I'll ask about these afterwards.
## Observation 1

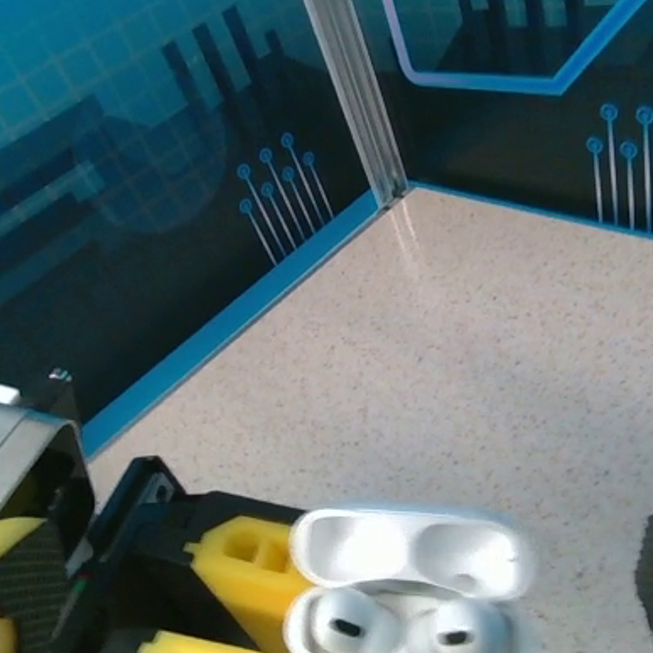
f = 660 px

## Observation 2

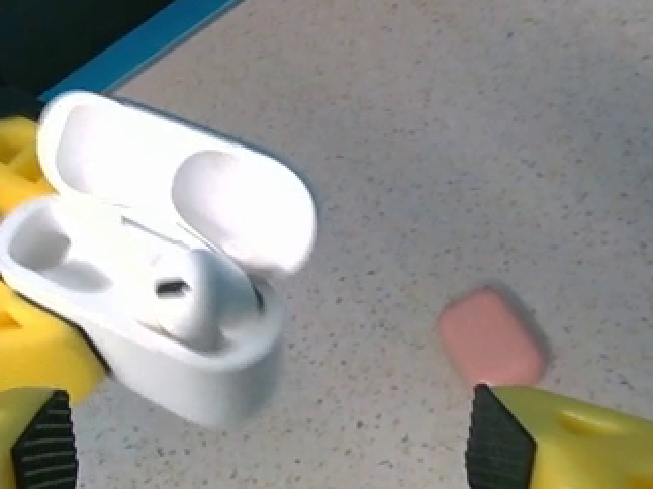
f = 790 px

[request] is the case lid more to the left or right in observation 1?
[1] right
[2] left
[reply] 1
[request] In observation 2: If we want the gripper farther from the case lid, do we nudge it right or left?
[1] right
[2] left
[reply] 1
